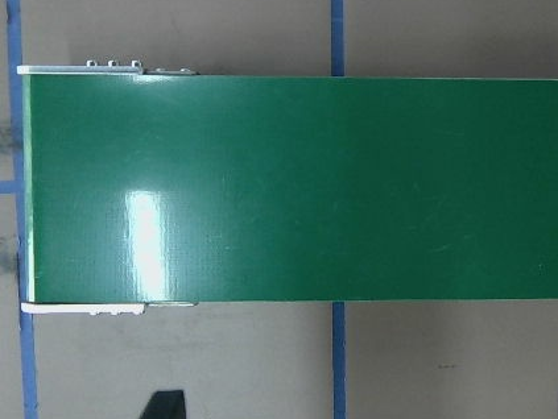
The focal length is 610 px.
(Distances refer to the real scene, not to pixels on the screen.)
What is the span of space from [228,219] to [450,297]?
15.8 centimetres

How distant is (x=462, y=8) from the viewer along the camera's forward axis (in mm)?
455

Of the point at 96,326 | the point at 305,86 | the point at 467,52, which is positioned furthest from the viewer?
the point at 96,326

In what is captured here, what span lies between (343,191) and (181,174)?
0.11 meters

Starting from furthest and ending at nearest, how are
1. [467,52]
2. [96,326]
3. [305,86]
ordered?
[96,326], [467,52], [305,86]

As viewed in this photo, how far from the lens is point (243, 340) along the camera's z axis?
0.49 metres

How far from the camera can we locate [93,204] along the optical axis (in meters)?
0.41

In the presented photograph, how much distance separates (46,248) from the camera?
1.354ft

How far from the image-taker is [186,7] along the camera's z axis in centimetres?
46.1

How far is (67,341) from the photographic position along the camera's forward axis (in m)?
0.49

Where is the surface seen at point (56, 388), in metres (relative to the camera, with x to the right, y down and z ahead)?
(-0.173, 0.139, 0.498)

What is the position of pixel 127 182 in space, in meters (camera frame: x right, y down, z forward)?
(-0.099, -0.018, 0.407)

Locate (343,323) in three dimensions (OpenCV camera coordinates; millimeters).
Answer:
(51, 90, 485)

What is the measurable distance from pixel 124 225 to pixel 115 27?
160mm

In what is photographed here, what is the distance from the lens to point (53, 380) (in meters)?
0.50

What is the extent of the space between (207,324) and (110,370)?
0.276 feet

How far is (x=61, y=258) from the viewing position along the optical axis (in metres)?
0.41

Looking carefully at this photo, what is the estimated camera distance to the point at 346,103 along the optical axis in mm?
398

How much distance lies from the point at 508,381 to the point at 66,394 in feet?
1.15

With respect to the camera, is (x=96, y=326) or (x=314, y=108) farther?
(x=96, y=326)

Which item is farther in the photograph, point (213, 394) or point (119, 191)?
point (213, 394)

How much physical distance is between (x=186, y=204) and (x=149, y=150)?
0.04m
